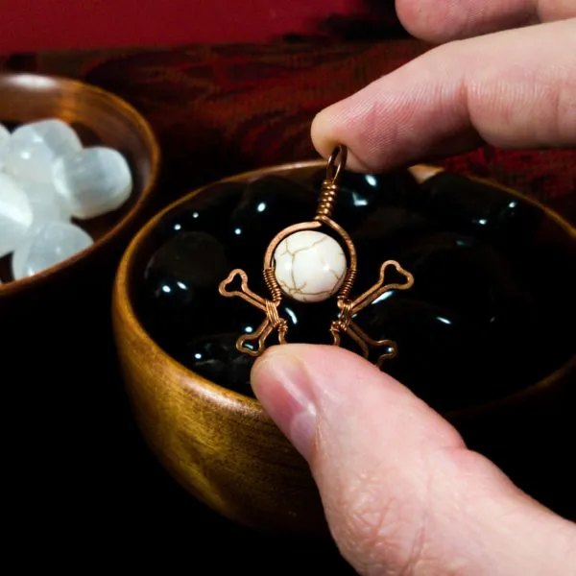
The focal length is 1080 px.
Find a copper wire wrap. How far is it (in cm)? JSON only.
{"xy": [344, 290], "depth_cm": 16.3}
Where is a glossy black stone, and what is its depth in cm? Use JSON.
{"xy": [476, 208], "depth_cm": 19.7}
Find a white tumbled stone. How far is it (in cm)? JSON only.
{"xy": [93, 180], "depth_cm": 23.9}
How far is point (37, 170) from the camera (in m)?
0.257
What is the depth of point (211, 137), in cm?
27.4
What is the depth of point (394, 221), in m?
0.193
